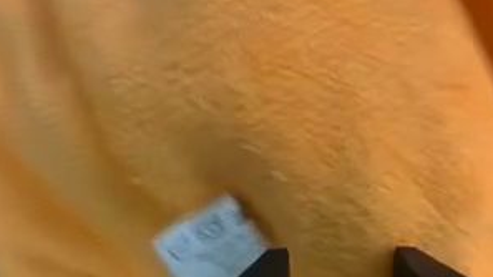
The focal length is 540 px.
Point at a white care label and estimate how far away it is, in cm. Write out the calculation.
Location: (211, 244)
Endpoints: (172, 276), (248, 219)
Apparent size = sqrt((248 - 172)**2 + (276 - 219)**2) = 95 px
True size ~ 2.1 cm
Distance = focal length * true size / apparent size = 540 * 2.1 / 95 = 11.9 cm
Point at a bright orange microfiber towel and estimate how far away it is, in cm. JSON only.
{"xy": [307, 45], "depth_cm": 10.5}
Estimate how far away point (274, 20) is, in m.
0.104
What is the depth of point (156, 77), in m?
0.108
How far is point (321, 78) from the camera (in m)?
0.106
